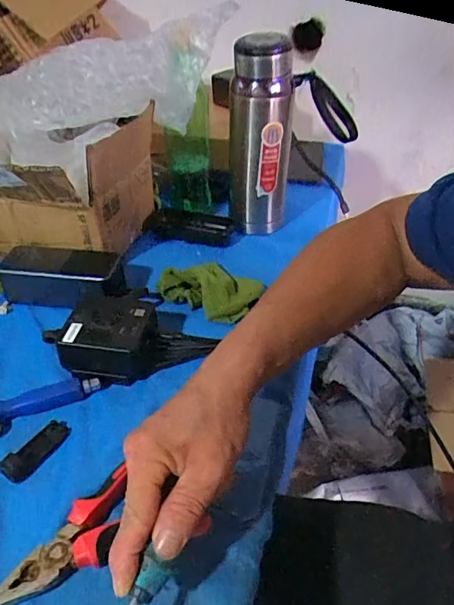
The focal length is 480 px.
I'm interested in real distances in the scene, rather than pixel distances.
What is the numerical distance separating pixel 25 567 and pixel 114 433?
0.119 meters

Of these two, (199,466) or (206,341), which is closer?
(199,466)

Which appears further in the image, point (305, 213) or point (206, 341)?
point (305, 213)

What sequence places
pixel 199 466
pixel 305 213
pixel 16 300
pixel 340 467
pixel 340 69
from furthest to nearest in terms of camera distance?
pixel 340 467
pixel 340 69
pixel 305 213
pixel 16 300
pixel 199 466

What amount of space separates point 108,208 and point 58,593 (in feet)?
1.246

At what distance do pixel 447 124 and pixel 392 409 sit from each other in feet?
1.949

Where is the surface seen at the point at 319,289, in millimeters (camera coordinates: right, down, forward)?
(71, -10, 370)

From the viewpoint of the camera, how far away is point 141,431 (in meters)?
0.299

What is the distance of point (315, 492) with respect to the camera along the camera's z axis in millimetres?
1013

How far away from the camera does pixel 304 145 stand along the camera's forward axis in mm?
857

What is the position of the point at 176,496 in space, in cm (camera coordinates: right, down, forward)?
(-3.0, 11.6, 28.7)

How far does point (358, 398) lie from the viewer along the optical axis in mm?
1063

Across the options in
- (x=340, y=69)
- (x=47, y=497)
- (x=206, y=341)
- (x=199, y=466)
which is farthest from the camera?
(x=340, y=69)

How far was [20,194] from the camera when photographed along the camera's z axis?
0.517 meters

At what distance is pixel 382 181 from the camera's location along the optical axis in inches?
34.59

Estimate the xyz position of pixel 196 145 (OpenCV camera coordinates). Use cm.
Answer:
(-4.2, -21.7, 66.2)

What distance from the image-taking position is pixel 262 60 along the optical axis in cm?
54.5

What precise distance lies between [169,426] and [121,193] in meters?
0.345

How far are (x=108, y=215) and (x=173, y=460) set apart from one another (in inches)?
13.56

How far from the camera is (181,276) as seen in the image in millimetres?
543

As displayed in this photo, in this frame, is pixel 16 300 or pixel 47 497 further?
pixel 16 300

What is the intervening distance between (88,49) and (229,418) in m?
0.450

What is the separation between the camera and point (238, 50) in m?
0.539
